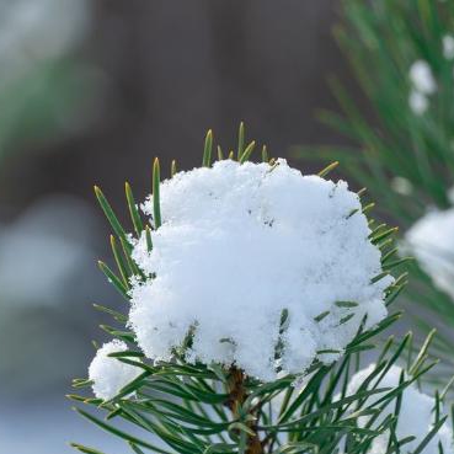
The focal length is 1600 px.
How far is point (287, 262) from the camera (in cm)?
48.4
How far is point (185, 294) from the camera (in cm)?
48.0
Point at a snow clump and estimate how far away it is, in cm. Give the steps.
Pixel: (255, 271)
Opposite edges: (134, 283), (380, 261)
Apparent size = sqrt((380 - 134)**2 + (283 - 261)**2) = 247 px
Actual size ~ 7.5 cm
Distance from the camera = focal length * actual size / apparent size = 1600 * 7.5 / 247 = 48.6 cm
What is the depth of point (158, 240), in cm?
48.7
